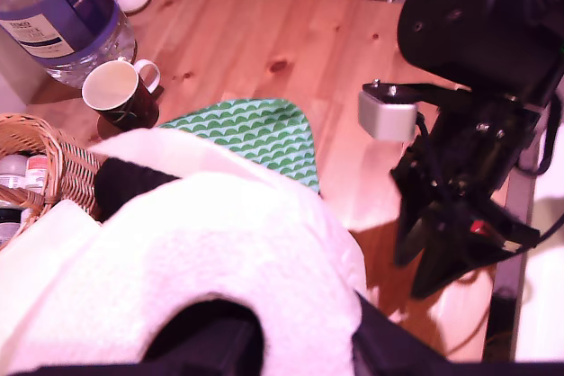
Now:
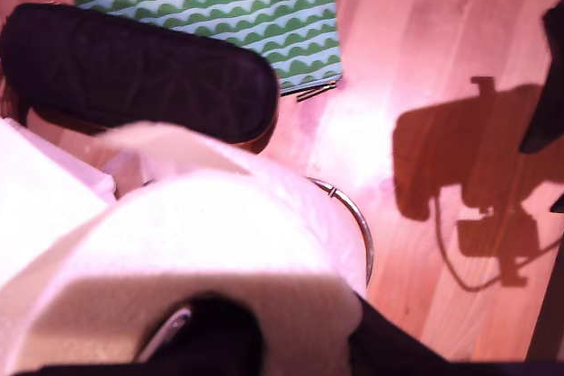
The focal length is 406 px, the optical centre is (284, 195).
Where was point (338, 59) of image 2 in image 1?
[316, 183]
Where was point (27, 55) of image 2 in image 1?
[112, 183]
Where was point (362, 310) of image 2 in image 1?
on the gripper
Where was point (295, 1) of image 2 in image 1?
[286, 148]
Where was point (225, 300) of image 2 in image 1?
moved
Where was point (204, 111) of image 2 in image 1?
hidden
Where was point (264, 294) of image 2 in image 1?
moved
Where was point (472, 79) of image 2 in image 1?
hidden
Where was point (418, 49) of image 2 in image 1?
[371, 175]
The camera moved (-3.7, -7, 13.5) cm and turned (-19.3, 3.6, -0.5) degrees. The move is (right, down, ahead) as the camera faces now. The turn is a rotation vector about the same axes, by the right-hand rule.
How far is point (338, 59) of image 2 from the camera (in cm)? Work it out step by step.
Same point in image 1: (316, 183)
Lens distortion: small
With the camera's turn undone = (316, 183) rotated by (19.3, -3.6, 0.5) degrees = (292, 40)
Disparity in x = 292 - 338 = -46 px
Pixels from centre = 292 - 284 = 8 px
Depth = (focal length * move right - pixels from centre * move ahead) / disparity = (406 * (-3.7) - 8 * 13.5) / (-46) = (-1502.2 - 108) / (-46) = -1610.2 / (-46) = 35.0 cm
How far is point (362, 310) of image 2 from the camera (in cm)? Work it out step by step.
Same point in image 1: it moves with the camera, so can't triangulate
Estimated depth ≈ 10.1 cm
